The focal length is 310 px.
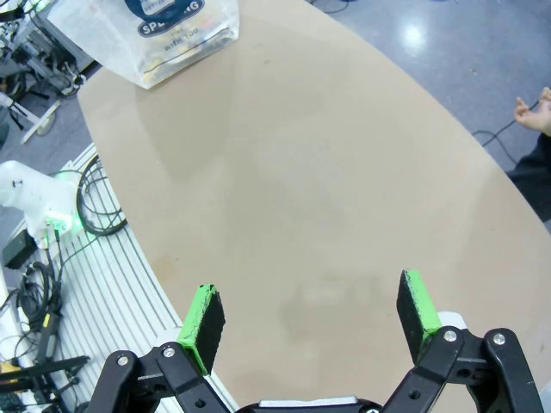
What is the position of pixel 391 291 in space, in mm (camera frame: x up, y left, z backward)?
(-101, -160, -390)

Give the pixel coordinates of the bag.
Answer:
(164, 35)

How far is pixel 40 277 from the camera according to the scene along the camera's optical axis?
2.880ft

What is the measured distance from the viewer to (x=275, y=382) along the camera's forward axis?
0.391 metres

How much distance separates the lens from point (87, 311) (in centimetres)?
79.7

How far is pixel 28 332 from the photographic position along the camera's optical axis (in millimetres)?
814

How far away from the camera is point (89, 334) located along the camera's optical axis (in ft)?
2.548

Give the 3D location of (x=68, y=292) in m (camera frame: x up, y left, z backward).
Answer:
(-0.246, 0.647, -0.838)

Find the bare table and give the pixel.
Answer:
(328, 171)

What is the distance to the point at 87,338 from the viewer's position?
0.774 metres

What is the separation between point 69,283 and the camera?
845 mm

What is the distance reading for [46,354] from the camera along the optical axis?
75.6 cm
